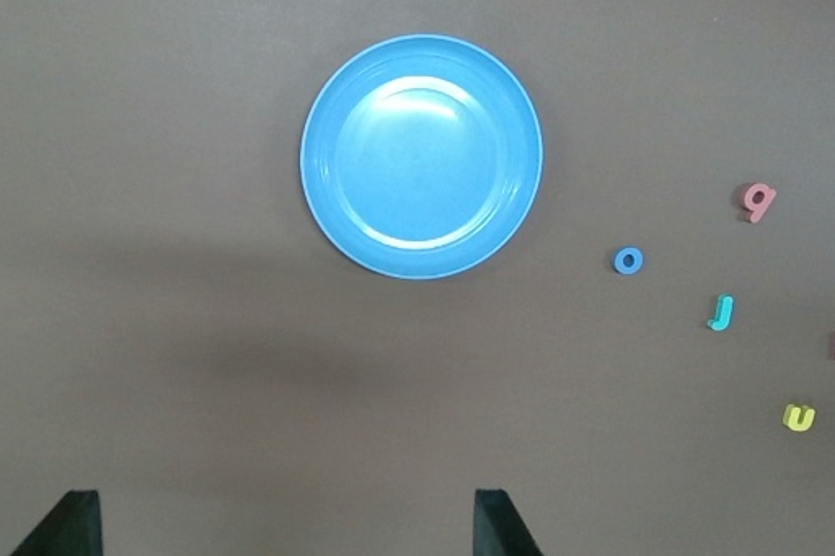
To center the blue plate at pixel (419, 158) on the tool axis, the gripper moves 8.5 cm right and 11.8 cm up.
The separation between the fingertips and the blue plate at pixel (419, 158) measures 40.4 cm.
